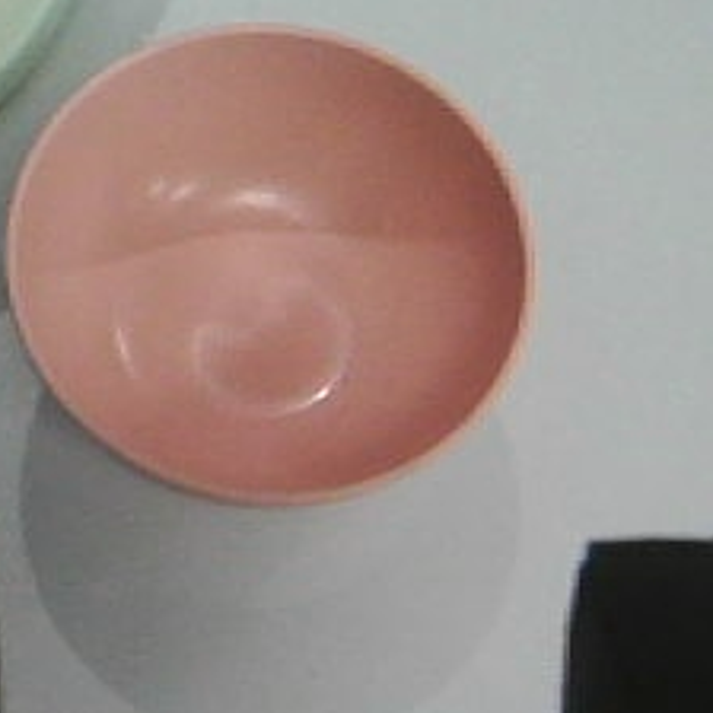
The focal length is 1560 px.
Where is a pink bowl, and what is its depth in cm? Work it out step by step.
Pixel: (272, 237)
Edge pixels: (7, 264), (529, 264)
Size in the image = 529 - 7 = 522 px
True size ~ 13.5 cm
Distance = focal length * true size / size in the image = 1560 * 13.5 / 522 = 40.3 cm
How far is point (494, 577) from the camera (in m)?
0.426
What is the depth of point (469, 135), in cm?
42.3
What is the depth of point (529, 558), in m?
0.429
